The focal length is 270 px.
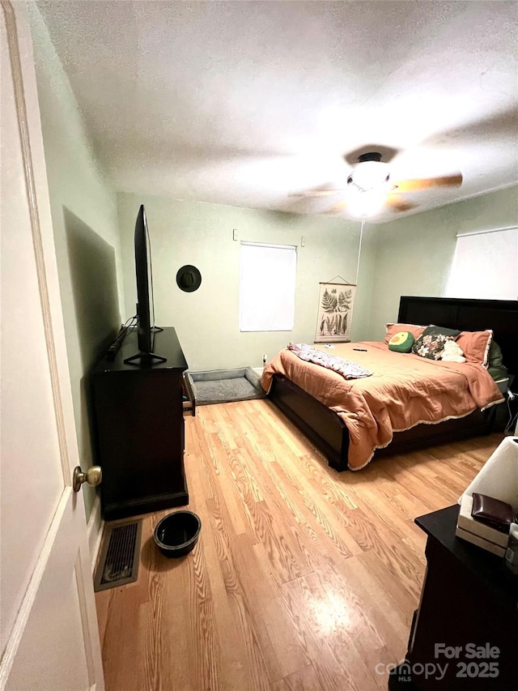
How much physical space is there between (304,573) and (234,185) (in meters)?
3.31

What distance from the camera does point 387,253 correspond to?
4.42 m

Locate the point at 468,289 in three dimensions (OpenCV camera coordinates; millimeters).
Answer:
(2516, -672, 3266)

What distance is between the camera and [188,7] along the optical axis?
3.49ft

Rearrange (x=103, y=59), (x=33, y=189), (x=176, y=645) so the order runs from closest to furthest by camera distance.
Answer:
(x=33, y=189)
(x=176, y=645)
(x=103, y=59)

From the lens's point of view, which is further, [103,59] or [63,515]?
[103,59]

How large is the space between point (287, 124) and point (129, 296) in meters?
2.72

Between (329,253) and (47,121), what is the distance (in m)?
3.82

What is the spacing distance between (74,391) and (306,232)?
12.4 ft

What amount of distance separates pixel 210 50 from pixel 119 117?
34.5 inches

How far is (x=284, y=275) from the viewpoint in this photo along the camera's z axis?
165 inches

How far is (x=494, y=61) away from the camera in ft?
4.21

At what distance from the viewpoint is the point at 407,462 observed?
2.33m

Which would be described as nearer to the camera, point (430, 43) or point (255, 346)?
point (430, 43)

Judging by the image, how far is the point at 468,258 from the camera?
3.24 metres

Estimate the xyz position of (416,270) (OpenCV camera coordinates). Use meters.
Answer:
(2.27, -1.08, 3.91)

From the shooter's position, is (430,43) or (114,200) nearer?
(430,43)

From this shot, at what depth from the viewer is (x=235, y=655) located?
43.0 inches

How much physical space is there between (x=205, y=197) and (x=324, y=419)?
2.95 metres

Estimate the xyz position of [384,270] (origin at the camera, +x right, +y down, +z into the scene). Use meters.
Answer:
(2.08, -1.23, 4.48)

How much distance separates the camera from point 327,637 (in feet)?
3.80

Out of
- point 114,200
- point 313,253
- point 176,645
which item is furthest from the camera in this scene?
point 313,253

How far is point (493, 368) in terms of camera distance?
279 cm
